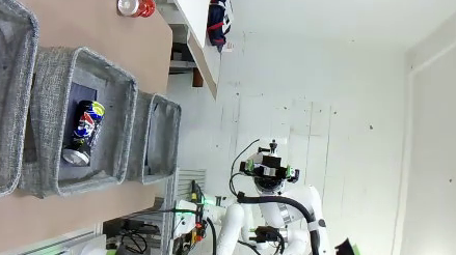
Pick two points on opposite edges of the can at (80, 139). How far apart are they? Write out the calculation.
Actual span ≈ 12.0 cm
Endpoints: (73, 165), (93, 101)
Span in the image = sqrt((93 - 73)^2 + (165 - 101)^2) = 67 px
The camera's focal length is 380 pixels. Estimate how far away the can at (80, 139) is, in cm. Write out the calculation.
Distance from the camera = focal length * actual span / span in the image = 380 * 12.0 / 67 = 68.1 cm
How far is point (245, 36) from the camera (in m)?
3.70
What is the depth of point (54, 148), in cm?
48.7
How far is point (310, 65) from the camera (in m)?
3.56
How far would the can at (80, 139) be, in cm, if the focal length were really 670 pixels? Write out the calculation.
Distance from the camera = focal length * actual span / span in the image = 670 * 12.0 / 67 = 120.0 cm
